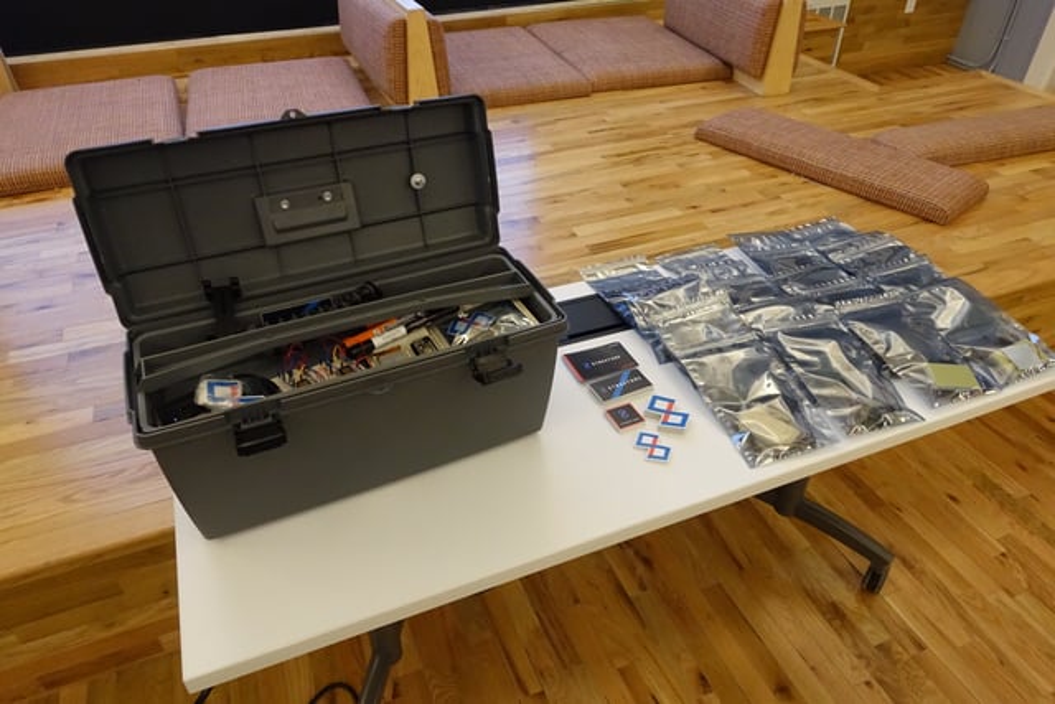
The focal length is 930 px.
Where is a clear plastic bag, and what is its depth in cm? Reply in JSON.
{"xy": [841, 376], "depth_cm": 111.4}
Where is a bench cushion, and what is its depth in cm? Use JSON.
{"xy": [848, 164], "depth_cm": 192.1}
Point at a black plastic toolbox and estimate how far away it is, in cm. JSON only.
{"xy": [314, 284], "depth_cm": 106.6}
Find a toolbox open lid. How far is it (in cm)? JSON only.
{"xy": [284, 205], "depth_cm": 102.6}
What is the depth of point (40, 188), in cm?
192.8
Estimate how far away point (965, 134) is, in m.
2.073
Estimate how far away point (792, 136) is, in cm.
206.0
